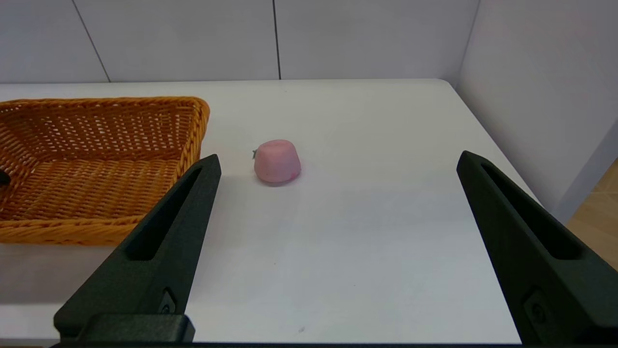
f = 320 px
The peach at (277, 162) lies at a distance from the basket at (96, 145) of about 28.6 centimetres.
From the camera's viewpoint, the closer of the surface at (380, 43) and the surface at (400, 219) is the surface at (400, 219).
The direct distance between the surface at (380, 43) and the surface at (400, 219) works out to 42.8 centimetres.
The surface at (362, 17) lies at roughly 60.7 centimetres from the camera.
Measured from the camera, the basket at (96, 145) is 47.0 centimetres away.
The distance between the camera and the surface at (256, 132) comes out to 54.5 centimetres.
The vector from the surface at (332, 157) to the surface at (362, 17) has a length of 32.9 centimetres.
